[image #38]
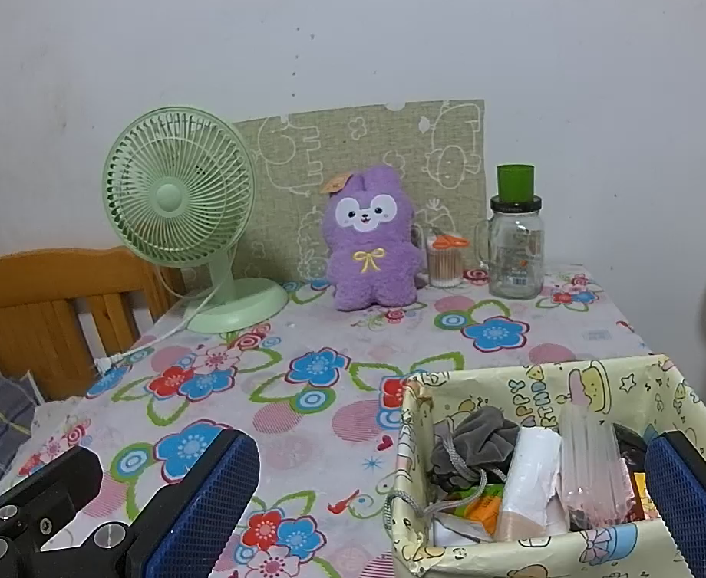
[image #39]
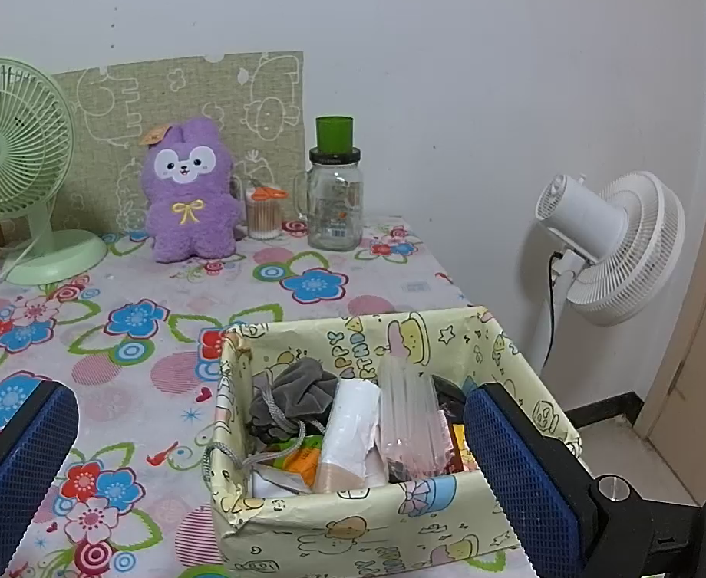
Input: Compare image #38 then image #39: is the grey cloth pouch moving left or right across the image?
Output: Left.
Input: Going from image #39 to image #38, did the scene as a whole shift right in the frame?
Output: Yes.
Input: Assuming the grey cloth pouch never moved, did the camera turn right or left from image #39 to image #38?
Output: Left.
